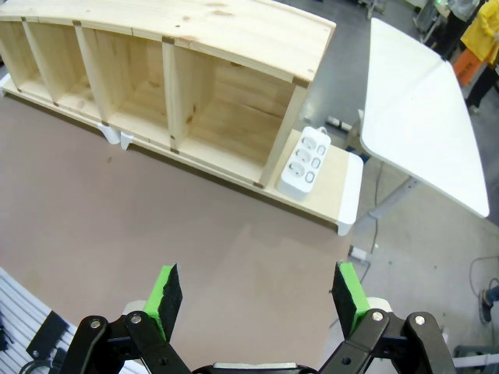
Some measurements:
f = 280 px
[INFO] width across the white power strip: 6.8 centimetres.
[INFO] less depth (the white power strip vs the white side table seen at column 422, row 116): The white power strip.
